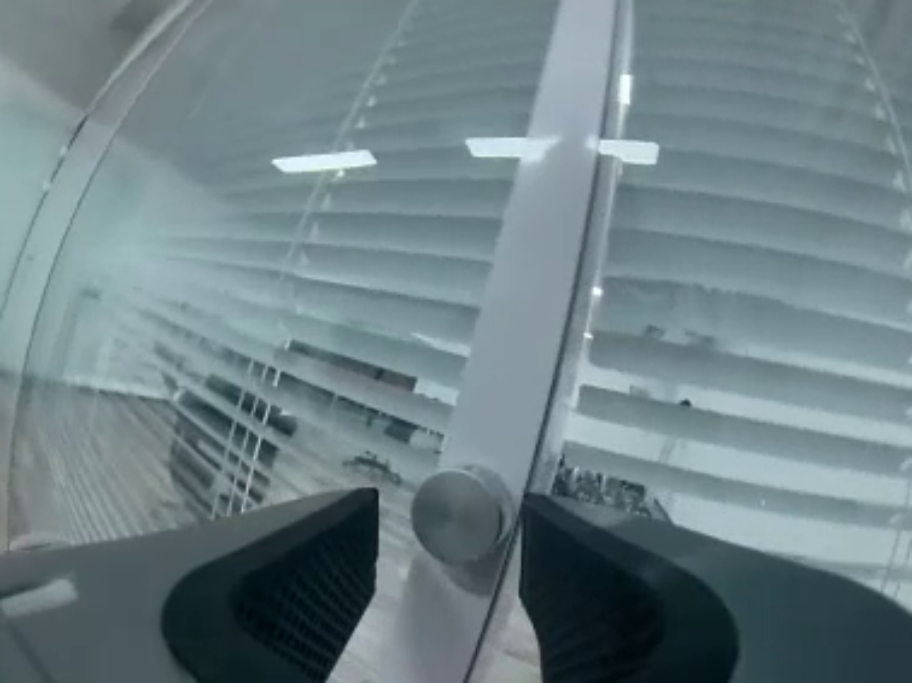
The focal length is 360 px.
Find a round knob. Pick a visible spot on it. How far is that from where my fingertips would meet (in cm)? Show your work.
Where the fingertips would meet: pixel (433, 499), depth ≈ 10.7 cm
Round knob: pixel (464, 515), depth ≈ 8.0 cm
Forward = object depth − fingertip depth = 8.0 − 10.7 = -2.7 cm
Right of the fingertips ≈ 0.9 cm
Down from the fingertips ≈ -0.9 cm
Straight-line distance = √(forward² + right² + down²) = √((-2.7)² + 0.9² + (-0.9)²) = 3.0 cm
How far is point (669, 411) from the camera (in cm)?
11.6
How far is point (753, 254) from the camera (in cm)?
11.2
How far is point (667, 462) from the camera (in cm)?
11.2
